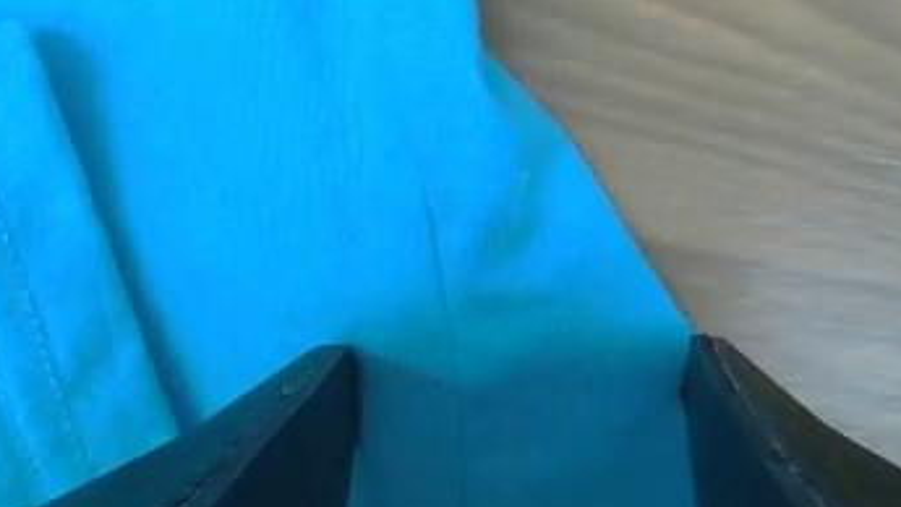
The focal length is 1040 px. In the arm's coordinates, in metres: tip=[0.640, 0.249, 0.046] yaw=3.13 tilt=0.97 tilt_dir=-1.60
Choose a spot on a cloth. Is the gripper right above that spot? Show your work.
Cloth: at (113, 103)
Going straight down, the gripper lands at: (520, 368)
Gap right in the image ≈ -0.056 m
Gap up in the image ≈ 0.037 m
Image right, in the arm's axes = (cos(yaw), sin(yaw)) = (cos(3.13), sin(3.13)) = (-1.000, 0.012)
Image up, in the arm's axes = (-sin(yaw), cos(yaw)) = (-0.012, -1.000)
Move = gap right · image right + gap up · image up = -0.056 · (-1.000, 0.012) + 0.037 · (-0.012, -1.000) = (0.056, -0.038) m
Goal = tip + move = (0.640, 0.249) + (0.056, -0.038) = (0.696, 0.211) m
Distance to move = √(0.056² + (-0.038)²) = 0.068 m
Lined up (within 0.02 m)? 0.068 ≥ 0.02, so no
